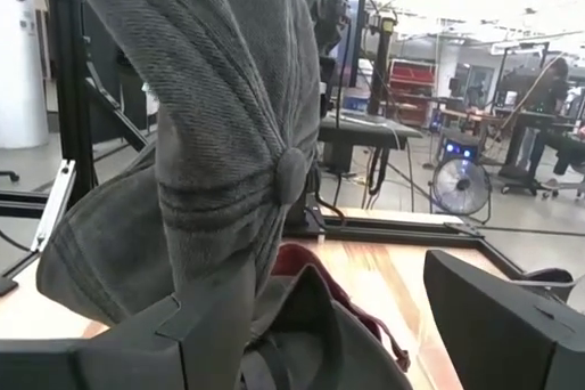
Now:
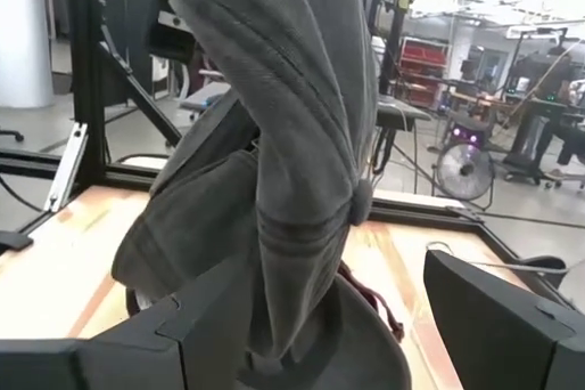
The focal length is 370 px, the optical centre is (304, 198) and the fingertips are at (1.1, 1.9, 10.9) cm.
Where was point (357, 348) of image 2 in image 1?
[360, 379]
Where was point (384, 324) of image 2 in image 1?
[386, 352]
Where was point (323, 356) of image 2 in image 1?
out of view
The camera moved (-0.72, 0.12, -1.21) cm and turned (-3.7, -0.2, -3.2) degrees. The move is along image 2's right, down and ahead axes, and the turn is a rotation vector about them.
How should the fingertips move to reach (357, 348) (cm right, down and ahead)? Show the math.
In image 1: (360, 379)
Lens distortion: small
With the camera's turn undone = (360, 379) rotated by (3.7, 0.2, 3.2) degrees = (350, 353)
Parallax in x = 350 - 357 = -7 px, too small to triangulate
Depth by eye: about 33.4 cm
Right of the camera = (x - centre x) * depth / focal length = (357 - 304) * 33.4 / 370 = 4.8 cm
Down from the camera = (y - centre y) * depth / focal length = (348 - 198) * 33.4 / 370 = 13.5 cm
From the fingertips = (right, down, depth) - fingertips = (4.8, 13.5, 33.4) - (1.1, 1.9, 10.9) = (3.7, 11.6, 22.5) cm
Would the fingertips close on that exact spot? no
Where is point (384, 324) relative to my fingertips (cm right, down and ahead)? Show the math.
In image 1: (386, 352)
Lens distortion: small
With the camera's turn undone = (386, 352) rotated by (3.7, 0.2, 3.2) degrees = (377, 329)
Parallax in x = 377 - 384 = -7 px, too small to triangulate
Depth by eye: about 33.5 cm
Right of the camera = (x - centre x) * depth / focal length = (384 - 304) * 33.5 / 370 = 7.2 cm
Down from the camera = (y - centre y) * depth / focal length = (324 - 198) * 33.5 / 370 = 11.4 cm
From the fingertips = (right, down, depth) - fingertips = (7.2, 11.4, 33.5) - (1.1, 1.9, 10.9) = (6.1, 9.5, 22.6) cm
Would the fingertips close on that exact spot? no
